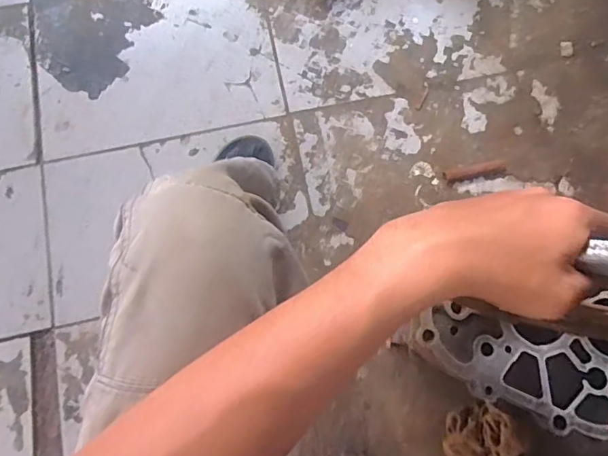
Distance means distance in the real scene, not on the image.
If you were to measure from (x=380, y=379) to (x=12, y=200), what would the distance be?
62.0cm

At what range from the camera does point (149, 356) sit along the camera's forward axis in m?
0.297

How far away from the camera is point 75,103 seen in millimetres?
833

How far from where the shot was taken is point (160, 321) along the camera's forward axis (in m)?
0.297

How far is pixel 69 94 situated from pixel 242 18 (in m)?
0.318

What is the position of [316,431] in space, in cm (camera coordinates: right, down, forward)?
(2.0, 27.6, 77.2)

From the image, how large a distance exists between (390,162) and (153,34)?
46.9 cm

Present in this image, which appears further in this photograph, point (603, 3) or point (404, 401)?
point (603, 3)

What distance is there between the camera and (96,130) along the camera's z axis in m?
0.825

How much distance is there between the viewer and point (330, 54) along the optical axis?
854 mm

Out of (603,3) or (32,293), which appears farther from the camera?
(603,3)

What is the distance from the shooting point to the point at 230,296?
303 millimetres

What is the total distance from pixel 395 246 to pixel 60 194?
692 millimetres

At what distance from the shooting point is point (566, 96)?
849 mm

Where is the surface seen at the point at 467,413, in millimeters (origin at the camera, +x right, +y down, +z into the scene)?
(233, 254, 768)

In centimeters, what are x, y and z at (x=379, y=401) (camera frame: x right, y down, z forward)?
(10.9, 23.9, 77.6)

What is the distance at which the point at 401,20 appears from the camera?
865 mm

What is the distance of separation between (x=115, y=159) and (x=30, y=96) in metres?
0.186

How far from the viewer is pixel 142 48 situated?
2.822ft

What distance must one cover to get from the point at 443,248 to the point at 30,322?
0.718 metres

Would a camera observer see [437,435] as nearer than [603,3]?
Yes
